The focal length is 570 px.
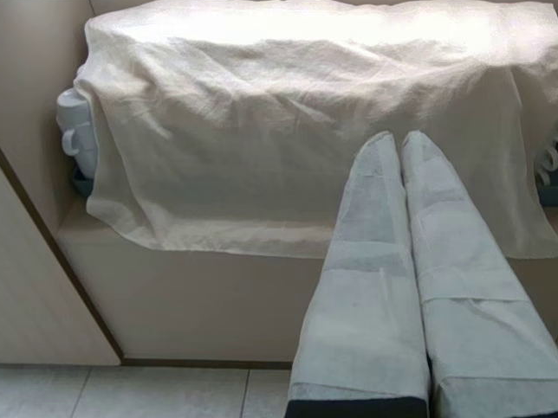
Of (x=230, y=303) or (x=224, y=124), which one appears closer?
(x=224, y=124)

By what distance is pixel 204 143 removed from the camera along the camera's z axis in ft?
2.841

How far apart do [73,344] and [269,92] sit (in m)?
0.637

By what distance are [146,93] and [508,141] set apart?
0.530 metres

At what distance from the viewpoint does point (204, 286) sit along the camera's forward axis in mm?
965

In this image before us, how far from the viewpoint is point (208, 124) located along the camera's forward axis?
852 mm

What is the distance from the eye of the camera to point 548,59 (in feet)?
2.449

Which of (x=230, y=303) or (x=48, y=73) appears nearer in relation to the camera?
(x=48, y=73)

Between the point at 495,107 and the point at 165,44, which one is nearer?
the point at 495,107

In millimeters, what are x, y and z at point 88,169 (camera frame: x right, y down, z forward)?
(-290, -63, 916)

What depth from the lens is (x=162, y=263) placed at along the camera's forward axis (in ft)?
3.057

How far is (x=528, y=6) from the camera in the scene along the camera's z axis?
837 mm

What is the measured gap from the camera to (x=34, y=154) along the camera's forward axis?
857mm

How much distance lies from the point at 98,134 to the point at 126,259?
7.96 inches

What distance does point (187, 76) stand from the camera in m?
0.860

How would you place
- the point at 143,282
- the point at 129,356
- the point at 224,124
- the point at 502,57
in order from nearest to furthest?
the point at 502,57
the point at 224,124
the point at 143,282
the point at 129,356

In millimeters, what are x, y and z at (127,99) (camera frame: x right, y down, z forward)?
(-218, -161, 857)

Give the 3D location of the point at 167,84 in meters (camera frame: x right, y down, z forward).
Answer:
(-0.162, -0.185, 0.857)

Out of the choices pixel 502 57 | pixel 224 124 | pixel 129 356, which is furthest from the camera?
pixel 129 356

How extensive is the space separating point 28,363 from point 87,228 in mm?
436

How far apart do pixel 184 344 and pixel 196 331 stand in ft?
0.183

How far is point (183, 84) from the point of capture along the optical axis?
0.856 meters

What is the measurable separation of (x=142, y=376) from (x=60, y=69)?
0.620m
